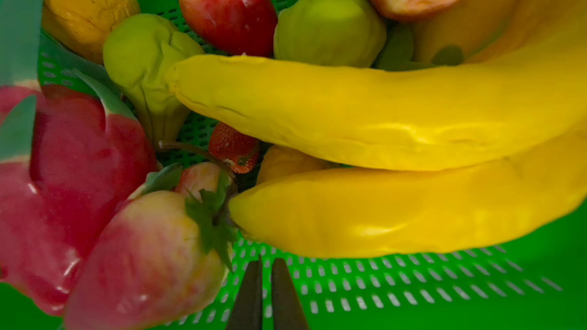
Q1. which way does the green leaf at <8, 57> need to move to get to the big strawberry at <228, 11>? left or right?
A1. right

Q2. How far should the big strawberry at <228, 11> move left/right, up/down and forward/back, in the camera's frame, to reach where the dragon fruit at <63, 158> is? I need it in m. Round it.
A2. 0.08 to the left; 0.09 down; 0.04 back

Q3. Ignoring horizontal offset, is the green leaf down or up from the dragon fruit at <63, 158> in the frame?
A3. up

